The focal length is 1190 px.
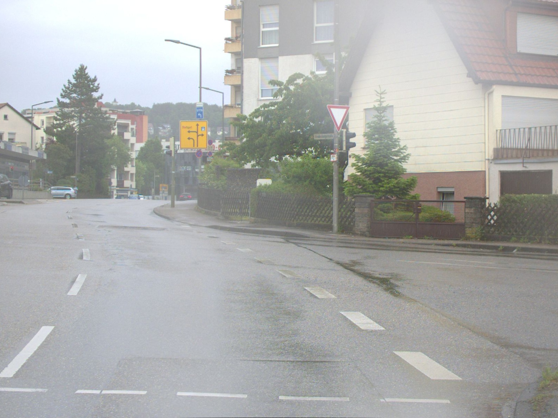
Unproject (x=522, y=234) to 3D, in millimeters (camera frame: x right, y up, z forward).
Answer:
(6141, -639, 30154)

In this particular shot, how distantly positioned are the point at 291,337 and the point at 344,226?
69.6 feet

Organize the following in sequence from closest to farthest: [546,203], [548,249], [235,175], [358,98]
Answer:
[548,249] < [546,203] < [358,98] < [235,175]

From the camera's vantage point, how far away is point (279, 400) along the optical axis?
8297mm

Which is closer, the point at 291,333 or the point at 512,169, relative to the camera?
the point at 291,333

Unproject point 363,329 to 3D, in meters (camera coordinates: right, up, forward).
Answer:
(0.86, -1.22, 12.21)

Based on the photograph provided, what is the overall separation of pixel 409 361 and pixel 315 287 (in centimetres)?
639

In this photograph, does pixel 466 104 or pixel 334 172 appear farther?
pixel 334 172

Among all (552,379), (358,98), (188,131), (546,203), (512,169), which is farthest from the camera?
(188,131)

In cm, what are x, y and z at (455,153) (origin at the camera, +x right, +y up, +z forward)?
(523, 163, 3548)

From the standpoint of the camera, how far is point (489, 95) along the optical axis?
34.1 meters

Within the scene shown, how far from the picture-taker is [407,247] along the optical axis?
27048 millimetres

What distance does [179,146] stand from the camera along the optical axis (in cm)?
5201

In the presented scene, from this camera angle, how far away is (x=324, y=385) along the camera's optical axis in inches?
355

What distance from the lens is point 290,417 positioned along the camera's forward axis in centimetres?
768

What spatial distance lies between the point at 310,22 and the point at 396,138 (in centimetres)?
3219

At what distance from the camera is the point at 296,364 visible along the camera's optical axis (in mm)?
9843

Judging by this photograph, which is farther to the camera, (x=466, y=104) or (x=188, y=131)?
(x=188, y=131)

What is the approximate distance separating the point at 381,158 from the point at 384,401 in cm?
2499

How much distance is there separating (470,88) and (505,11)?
263 centimetres

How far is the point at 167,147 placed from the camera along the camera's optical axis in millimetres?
63466

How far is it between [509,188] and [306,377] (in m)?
25.1

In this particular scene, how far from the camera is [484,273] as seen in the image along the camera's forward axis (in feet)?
63.4
